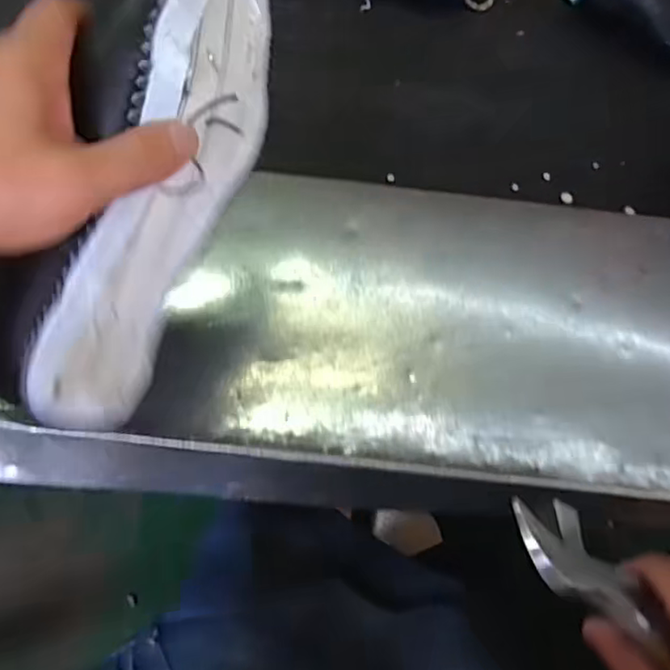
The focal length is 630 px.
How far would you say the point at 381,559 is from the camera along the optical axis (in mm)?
607

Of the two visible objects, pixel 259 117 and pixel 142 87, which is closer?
pixel 142 87

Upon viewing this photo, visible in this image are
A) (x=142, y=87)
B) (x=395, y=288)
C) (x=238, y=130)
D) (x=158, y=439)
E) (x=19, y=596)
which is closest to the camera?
(x=142, y=87)

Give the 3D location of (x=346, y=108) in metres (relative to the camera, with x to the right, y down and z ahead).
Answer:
(0.011, -0.217, 0.584)

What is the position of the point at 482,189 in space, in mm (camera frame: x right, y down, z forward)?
(135, -134, 564)

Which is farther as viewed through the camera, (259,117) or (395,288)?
(395,288)

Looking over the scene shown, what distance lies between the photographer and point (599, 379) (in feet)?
1.418

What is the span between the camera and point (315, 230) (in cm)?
47.5

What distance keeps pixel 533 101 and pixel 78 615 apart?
3.431 feet

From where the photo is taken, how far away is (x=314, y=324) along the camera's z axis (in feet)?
1.476

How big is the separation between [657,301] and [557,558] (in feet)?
0.830

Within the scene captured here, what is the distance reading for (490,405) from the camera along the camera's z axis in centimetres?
42.9

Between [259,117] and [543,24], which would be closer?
[259,117]

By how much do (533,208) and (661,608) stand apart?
0.957 ft

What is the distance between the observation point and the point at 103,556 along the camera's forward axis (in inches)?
43.10

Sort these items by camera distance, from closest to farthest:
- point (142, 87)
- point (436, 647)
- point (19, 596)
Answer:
1. point (142, 87)
2. point (436, 647)
3. point (19, 596)

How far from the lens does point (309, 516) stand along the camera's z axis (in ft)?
2.017

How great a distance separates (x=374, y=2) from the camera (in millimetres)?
638

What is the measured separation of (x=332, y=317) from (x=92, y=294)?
19.4 centimetres

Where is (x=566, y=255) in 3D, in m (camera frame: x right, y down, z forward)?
(0.176, -0.061, 0.467)

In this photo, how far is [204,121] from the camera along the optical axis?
296 mm

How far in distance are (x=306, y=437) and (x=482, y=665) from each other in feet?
0.999

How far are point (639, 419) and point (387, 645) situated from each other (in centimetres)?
31.0
